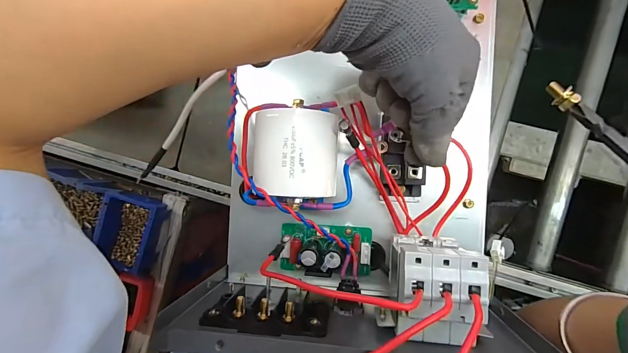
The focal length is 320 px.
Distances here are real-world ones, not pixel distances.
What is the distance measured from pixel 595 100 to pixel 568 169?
0.145 m

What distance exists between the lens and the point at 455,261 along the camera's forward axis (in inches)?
8.25

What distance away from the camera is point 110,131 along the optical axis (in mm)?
737

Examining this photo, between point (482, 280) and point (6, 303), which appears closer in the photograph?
point (6, 303)

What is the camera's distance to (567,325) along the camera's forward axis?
0.244 m

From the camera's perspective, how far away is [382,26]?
164 millimetres

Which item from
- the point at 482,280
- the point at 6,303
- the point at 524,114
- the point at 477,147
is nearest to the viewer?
the point at 6,303

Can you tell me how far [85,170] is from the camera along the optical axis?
0.695 metres

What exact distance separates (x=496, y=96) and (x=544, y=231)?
0.279 meters

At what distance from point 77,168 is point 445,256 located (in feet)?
2.535

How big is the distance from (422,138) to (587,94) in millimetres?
641

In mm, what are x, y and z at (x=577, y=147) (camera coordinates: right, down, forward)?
(506, -56, 613)

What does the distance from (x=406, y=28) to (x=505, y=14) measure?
1.906ft

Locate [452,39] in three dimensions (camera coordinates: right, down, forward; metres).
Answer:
(0.077, -0.077, 0.178)

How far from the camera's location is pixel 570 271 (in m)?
0.915

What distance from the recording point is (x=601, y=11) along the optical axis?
24.07 inches

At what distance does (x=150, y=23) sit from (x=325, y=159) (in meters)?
0.167

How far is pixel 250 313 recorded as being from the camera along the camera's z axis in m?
0.238

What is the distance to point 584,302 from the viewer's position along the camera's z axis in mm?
242

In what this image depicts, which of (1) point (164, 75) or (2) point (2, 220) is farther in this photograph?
(1) point (164, 75)

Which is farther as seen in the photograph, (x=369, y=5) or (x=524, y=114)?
(x=524, y=114)

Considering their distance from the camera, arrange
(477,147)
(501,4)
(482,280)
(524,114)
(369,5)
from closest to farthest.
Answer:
(369,5) → (482,280) → (477,147) → (501,4) → (524,114)

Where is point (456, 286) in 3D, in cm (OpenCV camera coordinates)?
(9.3, 7.1, 20.7)
